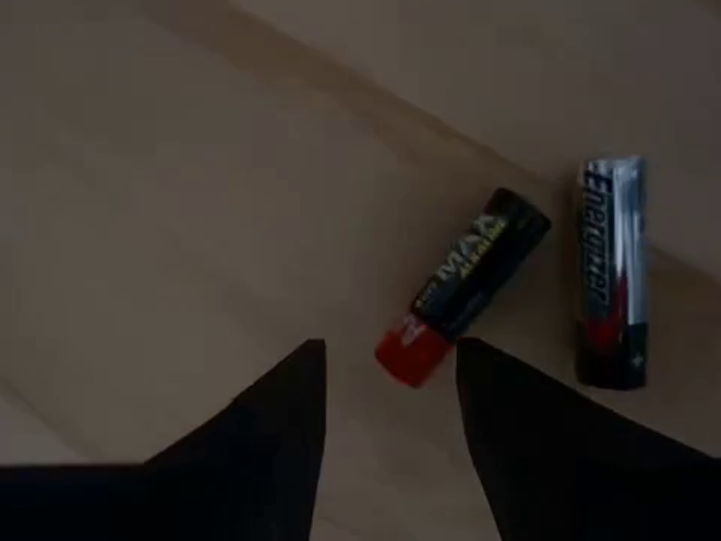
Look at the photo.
1. Let me know the depth of the surface at (x=712, y=260).
A. 10.1cm
B. 3.0cm
C. 18.6cm
D. 5.5cm
A.
2. What depth would a depth sensor at the camera report for the surface at (x=197, y=134)?
A. 23.7cm
B. 12.6cm
B.
3. Check whether the distance from the camera to the surface at (x=374, y=346) exceeds 30cm.
A. No
B. Yes
A.
4. Distance of the surface at (x=458, y=66) from the lens?
A. 10.9cm
B. 3.9cm
C. 18.4cm
D. 6.5cm
A.
5. Does the camera see the surface at (x=657, y=139) from a shorter distance than the surface at (x=188, y=146)?
A. Yes
B. No
A.
6. What depth would a depth sensor at the camera report for the surface at (x=676, y=340)?
A. 18.4cm
B. 10.5cm
B.
7. Could you tell me how far apart the surface at (x=188, y=146) and the surface at (x=657, y=139) really are?
A. 3.8cm
B. 6.5cm
C. 11.0cm
D. 18.7cm
C.
8. Q: distance between the surface at (x=374, y=346) and the surface at (x=676, y=340)?
A. 6.6cm
B. 3.3cm
A.
